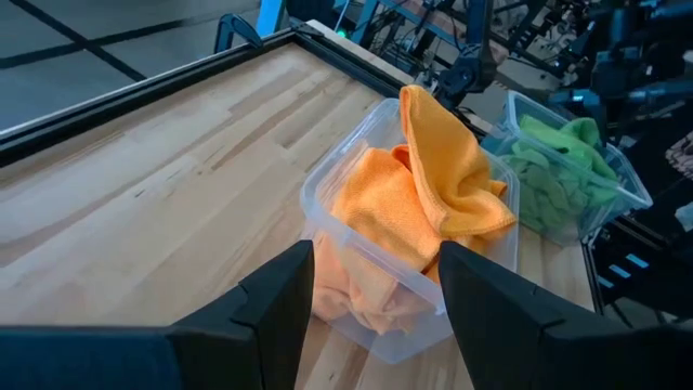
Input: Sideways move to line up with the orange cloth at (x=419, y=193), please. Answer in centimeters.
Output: right: 4.5
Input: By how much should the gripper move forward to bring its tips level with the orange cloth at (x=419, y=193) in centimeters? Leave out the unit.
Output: 16.5
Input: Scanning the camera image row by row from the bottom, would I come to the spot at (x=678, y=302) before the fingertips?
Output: yes
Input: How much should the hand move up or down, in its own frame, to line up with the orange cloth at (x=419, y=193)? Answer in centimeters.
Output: down: 3.6
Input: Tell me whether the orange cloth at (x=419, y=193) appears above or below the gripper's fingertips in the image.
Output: above
